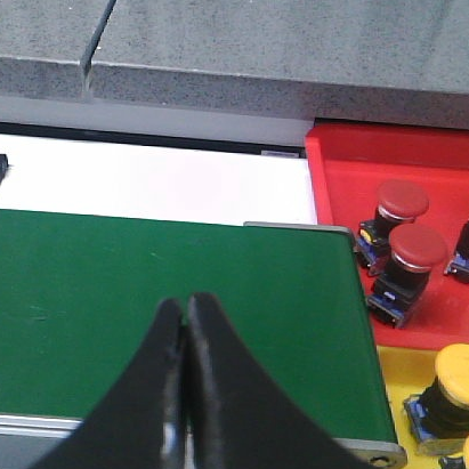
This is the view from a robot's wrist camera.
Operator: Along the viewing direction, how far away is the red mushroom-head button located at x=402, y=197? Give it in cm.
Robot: 41.9
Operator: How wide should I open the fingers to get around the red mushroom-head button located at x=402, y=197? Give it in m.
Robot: 0.036
